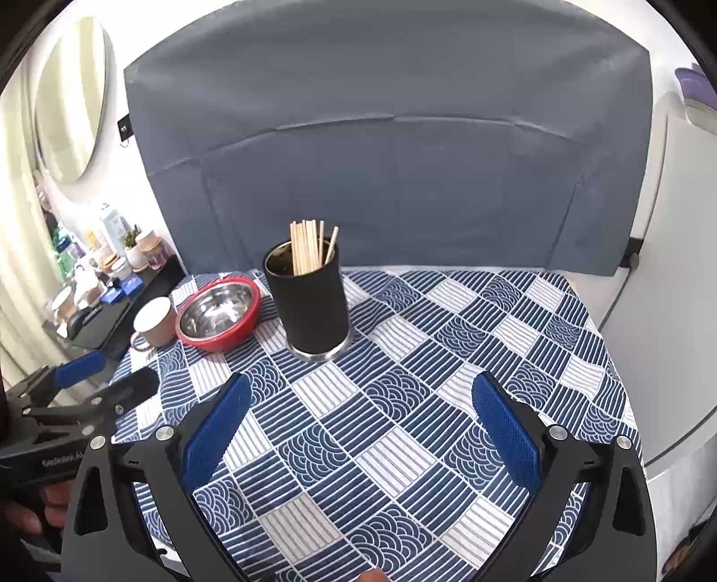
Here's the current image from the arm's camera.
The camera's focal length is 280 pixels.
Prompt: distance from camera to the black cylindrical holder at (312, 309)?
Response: 0.368 m.

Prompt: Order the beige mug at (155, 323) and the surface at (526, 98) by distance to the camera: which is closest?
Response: The surface at (526, 98).

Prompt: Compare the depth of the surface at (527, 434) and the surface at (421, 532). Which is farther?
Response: The surface at (421, 532).

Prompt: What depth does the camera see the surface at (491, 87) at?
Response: 0.312 m.

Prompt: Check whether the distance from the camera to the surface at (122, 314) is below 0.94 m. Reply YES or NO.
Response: YES.

